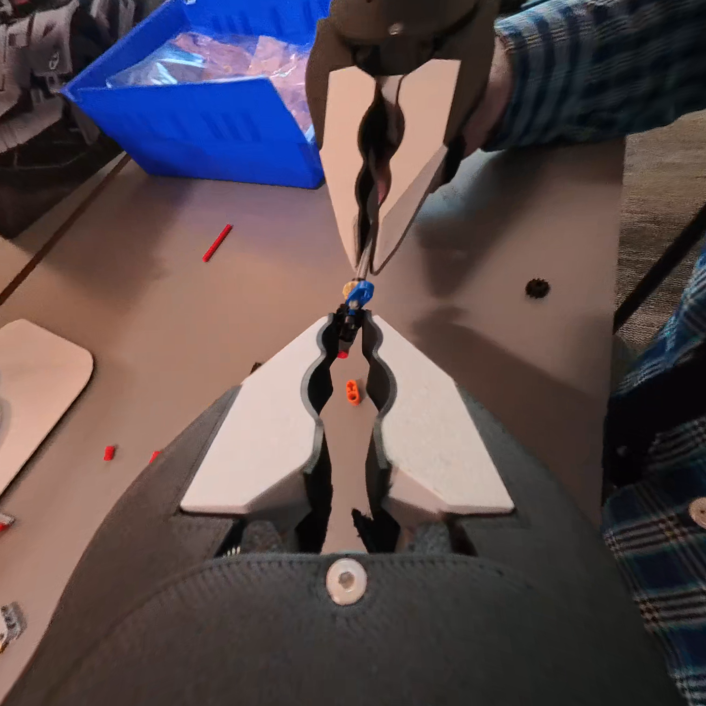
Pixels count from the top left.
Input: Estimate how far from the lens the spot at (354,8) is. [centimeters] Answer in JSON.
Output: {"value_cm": 16.1}
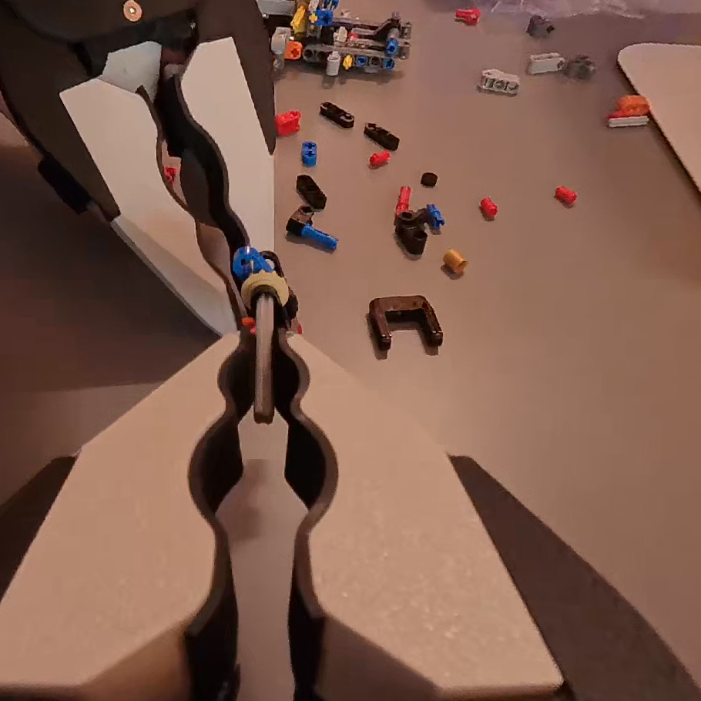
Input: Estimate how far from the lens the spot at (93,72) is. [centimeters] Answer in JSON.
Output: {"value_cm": 19.9}
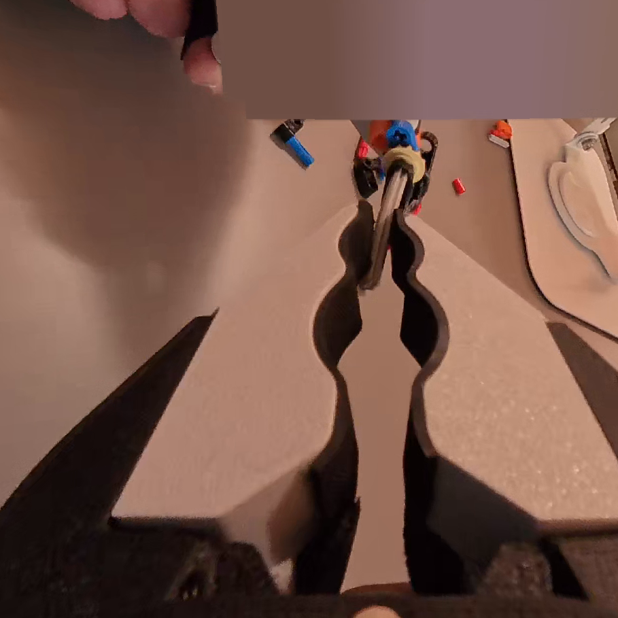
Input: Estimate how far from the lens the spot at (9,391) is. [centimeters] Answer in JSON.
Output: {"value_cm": 17.2}
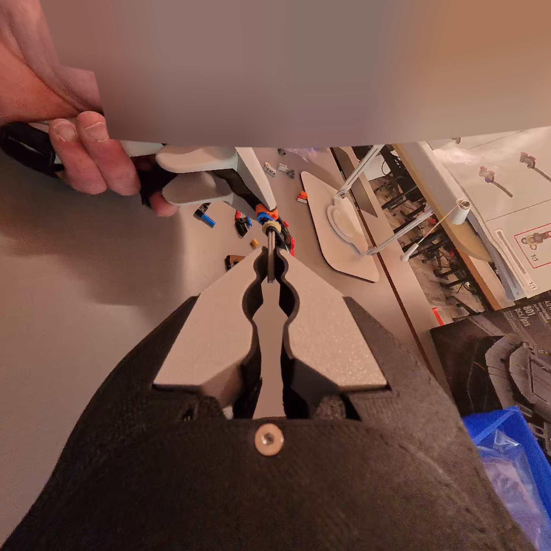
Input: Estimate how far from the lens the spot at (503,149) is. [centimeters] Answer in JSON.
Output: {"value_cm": 31.9}
